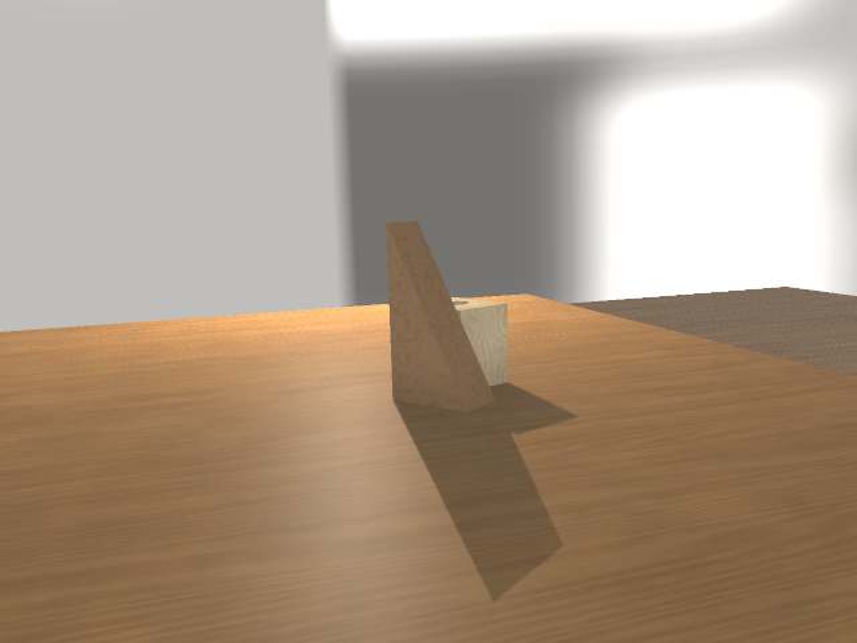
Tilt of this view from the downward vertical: 81°
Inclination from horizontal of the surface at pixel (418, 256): 63°
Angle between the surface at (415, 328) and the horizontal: 90°
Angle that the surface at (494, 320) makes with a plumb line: 0°
